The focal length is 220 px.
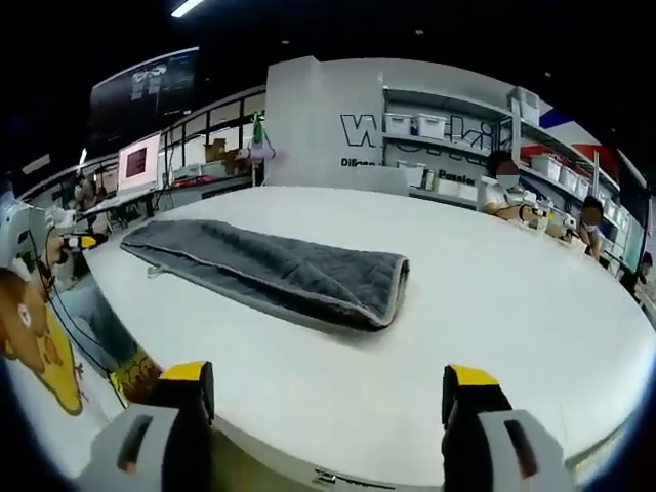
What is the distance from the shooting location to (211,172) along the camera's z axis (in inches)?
100.08

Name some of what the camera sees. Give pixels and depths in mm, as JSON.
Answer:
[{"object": "table", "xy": [513, 297], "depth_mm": 252}]

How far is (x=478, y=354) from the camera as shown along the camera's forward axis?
0.17 meters

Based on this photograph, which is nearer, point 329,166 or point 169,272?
point 169,272

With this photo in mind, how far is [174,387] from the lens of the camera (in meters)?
0.06

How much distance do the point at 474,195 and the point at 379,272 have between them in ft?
7.38

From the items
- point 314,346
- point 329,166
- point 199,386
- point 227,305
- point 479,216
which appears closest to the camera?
point 199,386

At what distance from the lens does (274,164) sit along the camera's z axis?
287.3cm

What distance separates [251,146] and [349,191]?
1.95m

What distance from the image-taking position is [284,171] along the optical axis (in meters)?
2.90

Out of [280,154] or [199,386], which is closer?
[199,386]

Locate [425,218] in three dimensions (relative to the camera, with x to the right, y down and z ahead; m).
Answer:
(0.326, -0.154, 0.670)

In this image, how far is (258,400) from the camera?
135 millimetres

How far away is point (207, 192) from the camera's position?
2196 mm

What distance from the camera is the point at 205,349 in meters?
0.17

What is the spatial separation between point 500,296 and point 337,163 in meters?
2.84

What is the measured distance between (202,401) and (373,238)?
43.3 cm

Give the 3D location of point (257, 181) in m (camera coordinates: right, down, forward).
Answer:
(-1.030, -1.185, 2.822)
